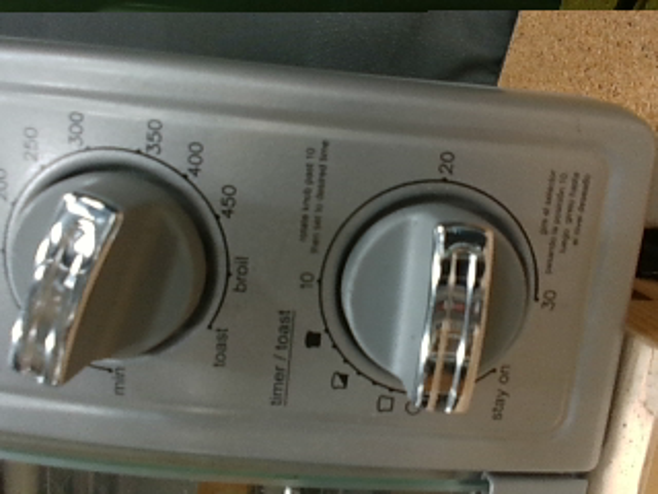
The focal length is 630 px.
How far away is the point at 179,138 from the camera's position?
116 millimetres

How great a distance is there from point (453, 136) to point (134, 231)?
0.198 ft

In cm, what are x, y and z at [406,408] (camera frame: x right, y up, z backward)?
(1.4, -3.3, -12.9)

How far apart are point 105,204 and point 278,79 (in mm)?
39

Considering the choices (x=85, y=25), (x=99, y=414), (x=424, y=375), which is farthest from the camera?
(x=85, y=25)

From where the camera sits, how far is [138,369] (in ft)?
0.412

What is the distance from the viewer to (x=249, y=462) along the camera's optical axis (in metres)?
0.131

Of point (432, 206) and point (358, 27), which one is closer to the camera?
point (432, 206)

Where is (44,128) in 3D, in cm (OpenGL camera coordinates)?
(-5.4, 2.2, -11.7)

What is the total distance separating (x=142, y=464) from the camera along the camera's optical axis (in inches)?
5.16

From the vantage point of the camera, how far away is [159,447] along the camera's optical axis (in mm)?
129

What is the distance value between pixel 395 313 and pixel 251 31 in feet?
0.992

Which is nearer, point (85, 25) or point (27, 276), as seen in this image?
point (27, 276)

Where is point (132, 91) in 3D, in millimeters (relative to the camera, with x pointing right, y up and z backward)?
(-38, 28, -116)

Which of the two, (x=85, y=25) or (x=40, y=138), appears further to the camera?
(x=85, y=25)

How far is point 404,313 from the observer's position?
0.384 feet

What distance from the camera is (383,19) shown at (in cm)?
38.1

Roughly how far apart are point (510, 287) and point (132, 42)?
12.79 inches

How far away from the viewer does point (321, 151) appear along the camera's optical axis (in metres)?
0.118

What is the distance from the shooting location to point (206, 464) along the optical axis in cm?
13.1

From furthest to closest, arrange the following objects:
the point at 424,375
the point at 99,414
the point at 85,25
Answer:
the point at 85,25 > the point at 99,414 > the point at 424,375

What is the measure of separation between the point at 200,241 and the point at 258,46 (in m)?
0.289

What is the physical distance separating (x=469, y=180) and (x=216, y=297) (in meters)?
0.054
